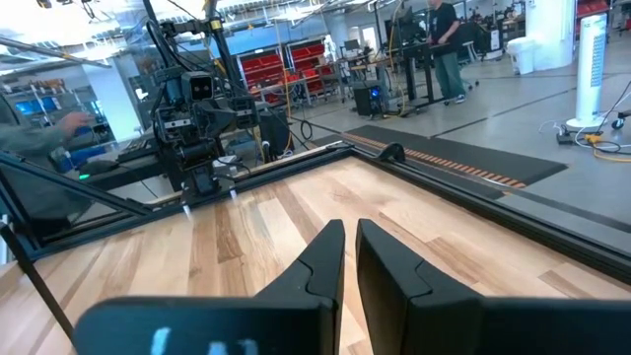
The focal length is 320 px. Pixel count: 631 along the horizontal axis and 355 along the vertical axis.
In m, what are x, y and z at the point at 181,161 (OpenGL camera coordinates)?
(-0.293, 0.041, -0.684)

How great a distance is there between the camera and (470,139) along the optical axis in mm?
3376

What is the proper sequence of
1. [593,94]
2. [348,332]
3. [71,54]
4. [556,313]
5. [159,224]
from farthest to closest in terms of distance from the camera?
[71,54] > [593,94] > [159,224] > [348,332] > [556,313]

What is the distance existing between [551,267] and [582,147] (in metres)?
3.004

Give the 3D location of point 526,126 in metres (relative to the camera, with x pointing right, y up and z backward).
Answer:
(2.188, 0.565, -3.342)

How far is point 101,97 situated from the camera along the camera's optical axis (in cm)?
407.5

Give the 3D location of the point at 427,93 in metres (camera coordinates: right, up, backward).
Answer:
(1.804, 1.448, -5.309)

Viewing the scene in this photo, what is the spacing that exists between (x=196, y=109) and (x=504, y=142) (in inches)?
128.25

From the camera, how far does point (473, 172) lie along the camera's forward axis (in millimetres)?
2651

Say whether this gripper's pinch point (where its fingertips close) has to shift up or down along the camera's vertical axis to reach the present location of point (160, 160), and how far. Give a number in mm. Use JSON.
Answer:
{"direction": "up", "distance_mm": 89}

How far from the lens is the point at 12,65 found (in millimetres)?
3765

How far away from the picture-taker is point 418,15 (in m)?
4.344

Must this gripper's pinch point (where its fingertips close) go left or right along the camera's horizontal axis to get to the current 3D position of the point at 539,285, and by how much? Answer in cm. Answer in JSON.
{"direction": "right", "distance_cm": 20.2}

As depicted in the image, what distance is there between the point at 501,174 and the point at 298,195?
2359mm

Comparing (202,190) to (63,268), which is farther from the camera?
(202,190)

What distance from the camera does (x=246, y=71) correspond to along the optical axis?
4495 mm

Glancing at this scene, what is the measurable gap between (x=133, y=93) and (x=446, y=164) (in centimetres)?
387.0

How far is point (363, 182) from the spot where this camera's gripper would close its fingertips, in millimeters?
542

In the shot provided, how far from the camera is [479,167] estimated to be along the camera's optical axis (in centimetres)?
270.9

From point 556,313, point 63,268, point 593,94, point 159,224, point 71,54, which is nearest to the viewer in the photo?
point 556,313

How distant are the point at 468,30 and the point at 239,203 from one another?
5028mm

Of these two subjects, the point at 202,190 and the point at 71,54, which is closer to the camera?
the point at 202,190

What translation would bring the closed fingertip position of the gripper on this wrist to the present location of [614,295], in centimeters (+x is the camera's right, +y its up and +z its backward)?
(24.7, -8.2, -16.8)

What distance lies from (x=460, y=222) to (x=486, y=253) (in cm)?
7.6

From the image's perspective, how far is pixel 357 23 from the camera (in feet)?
15.360

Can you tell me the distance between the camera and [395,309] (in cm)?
7.0

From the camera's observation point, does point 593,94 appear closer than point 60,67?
Yes
